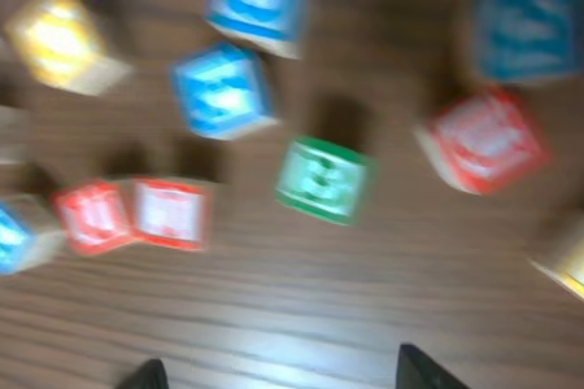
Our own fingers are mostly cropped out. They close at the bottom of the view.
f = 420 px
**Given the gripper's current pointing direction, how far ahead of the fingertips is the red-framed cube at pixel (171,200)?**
4.2 in

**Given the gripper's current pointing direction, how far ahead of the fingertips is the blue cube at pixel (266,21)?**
4.6 in

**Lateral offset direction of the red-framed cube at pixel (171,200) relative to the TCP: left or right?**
left

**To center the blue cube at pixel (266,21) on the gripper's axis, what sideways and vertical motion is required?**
left by 0.1 in / up by 3.1 in

